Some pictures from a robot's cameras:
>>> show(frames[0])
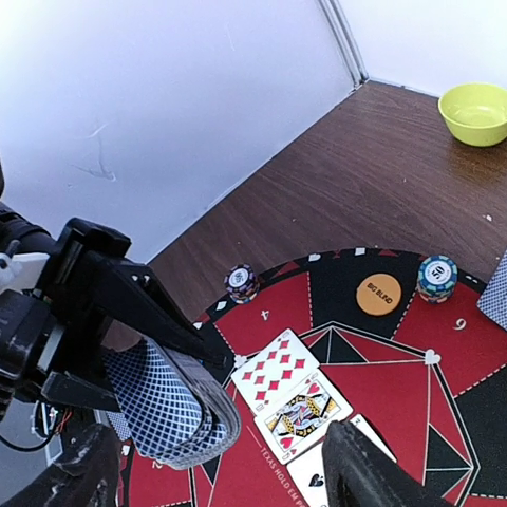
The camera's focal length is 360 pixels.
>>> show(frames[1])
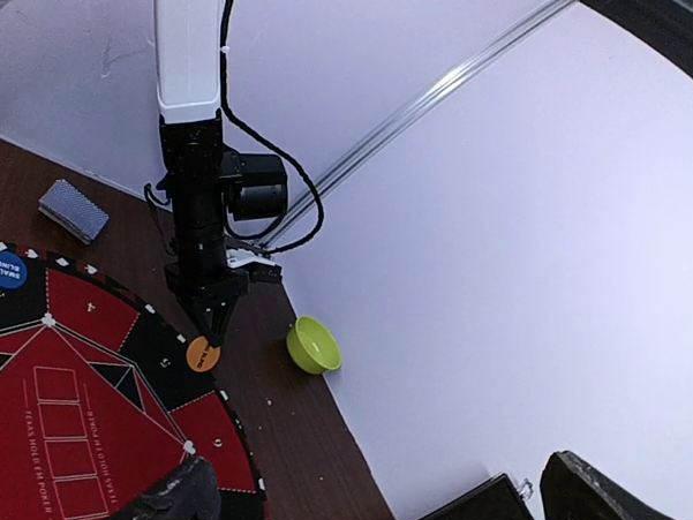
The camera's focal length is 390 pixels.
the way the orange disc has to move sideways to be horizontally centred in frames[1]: right.
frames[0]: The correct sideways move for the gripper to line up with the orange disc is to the right.
